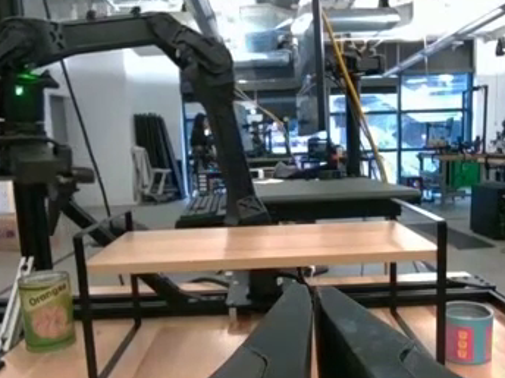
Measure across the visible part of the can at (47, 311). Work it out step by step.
Real span ≈ 11.0 cm
Edge pixels: (42, 271), (52, 349)
Span in the image = √((52 − 42)² + (349 − 271)²) = 79 px
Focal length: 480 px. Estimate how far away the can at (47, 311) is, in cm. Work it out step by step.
Distance = focal length × real span / span in the image = 480 × 11.0 / 79 = 66.8 cm
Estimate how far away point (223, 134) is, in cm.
72.0
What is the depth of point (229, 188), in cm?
74.7
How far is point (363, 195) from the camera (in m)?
1.13
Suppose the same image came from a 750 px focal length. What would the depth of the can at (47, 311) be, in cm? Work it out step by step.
Distance = focal length × real span / span in the image = 750 × 11.0 / 79 = 104.4 cm
